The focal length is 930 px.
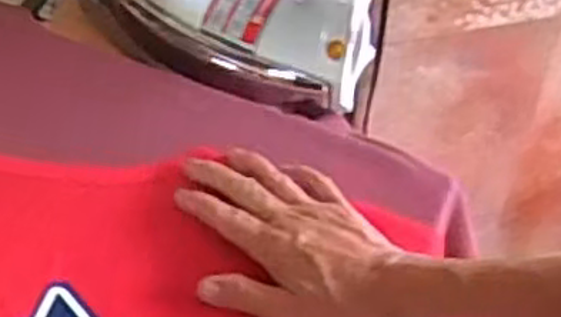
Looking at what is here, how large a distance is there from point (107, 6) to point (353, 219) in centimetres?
30.4

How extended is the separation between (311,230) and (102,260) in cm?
13.6

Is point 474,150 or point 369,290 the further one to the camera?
point 474,150

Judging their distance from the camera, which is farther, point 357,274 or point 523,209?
point 523,209

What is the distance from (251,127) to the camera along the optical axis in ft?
2.356

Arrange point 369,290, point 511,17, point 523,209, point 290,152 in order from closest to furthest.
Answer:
point 369,290
point 290,152
point 511,17
point 523,209

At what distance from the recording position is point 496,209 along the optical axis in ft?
3.698

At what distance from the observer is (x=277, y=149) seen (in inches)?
28.33

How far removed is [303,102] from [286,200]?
12.8 centimetres

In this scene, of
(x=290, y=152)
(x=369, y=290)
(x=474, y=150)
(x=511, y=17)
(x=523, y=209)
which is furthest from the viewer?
(x=523, y=209)

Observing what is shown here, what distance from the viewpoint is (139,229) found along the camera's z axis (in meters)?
0.614

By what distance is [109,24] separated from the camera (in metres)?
0.757

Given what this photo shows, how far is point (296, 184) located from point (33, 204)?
0.587 ft

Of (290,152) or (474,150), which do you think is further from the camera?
(474,150)

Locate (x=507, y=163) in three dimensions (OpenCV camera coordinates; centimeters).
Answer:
(25.1, 0.5, 106.9)

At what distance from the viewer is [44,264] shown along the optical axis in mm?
591

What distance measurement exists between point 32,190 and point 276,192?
0.544 ft

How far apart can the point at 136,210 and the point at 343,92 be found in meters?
0.199

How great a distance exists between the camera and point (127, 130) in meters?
0.753

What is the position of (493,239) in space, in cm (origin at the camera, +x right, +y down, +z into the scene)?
(25.5, 9.7, 116.0)

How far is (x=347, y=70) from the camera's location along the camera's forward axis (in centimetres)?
72.2

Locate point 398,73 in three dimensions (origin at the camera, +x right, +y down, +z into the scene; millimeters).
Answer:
(111, -80, 895)

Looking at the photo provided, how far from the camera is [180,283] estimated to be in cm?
59.3
